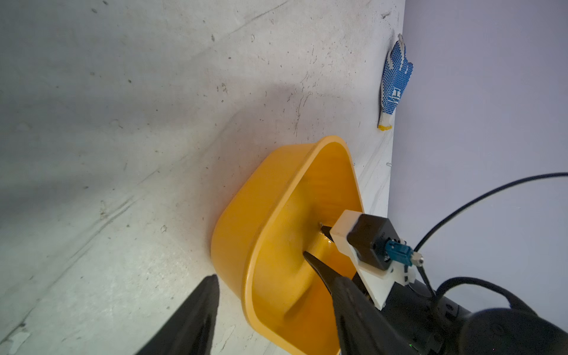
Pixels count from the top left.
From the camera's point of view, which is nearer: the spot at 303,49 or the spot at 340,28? spot at 303,49
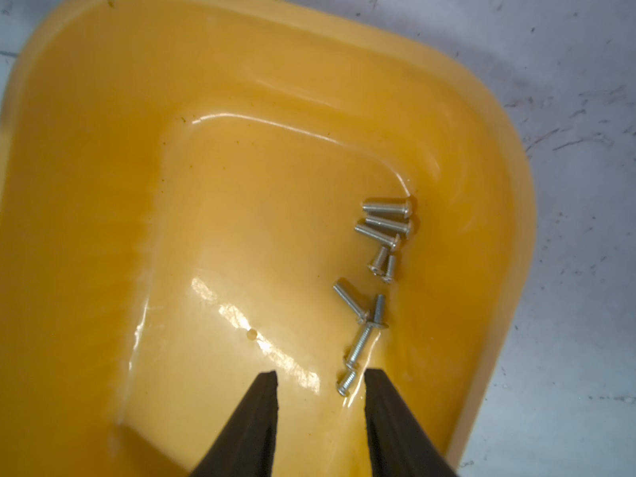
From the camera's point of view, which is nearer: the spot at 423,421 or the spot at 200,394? spot at 423,421
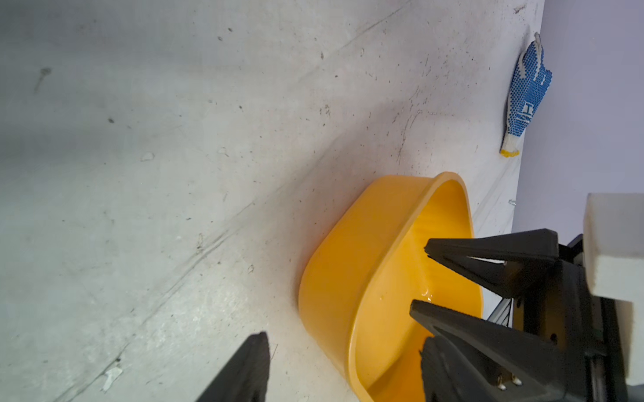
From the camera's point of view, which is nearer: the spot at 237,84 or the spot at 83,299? spot at 83,299
